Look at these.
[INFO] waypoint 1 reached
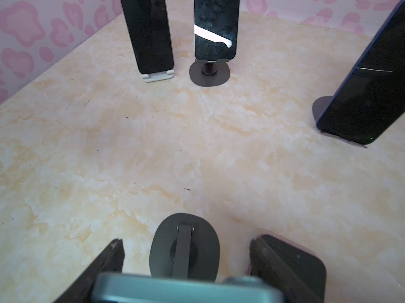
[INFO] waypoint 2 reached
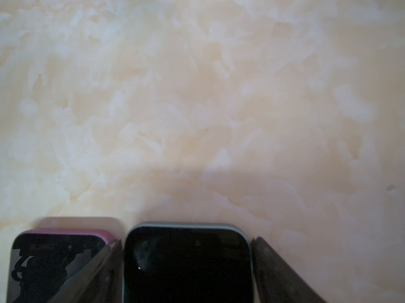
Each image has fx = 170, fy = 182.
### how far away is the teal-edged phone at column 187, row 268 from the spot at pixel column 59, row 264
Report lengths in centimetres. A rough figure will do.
8 cm

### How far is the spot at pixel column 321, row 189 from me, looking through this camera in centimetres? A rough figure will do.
10 cm

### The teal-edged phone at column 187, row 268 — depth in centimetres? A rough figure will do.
9 cm

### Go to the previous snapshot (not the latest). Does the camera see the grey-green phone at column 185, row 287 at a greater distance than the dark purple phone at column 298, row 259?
no

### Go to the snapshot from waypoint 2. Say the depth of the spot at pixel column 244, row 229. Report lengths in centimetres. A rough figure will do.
10 cm

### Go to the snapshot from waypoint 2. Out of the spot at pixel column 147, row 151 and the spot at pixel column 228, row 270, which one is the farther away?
the spot at pixel column 147, row 151

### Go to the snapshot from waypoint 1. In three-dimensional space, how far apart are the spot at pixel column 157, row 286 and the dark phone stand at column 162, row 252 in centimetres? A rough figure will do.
16 cm

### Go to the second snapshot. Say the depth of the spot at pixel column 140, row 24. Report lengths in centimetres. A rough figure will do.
13 cm

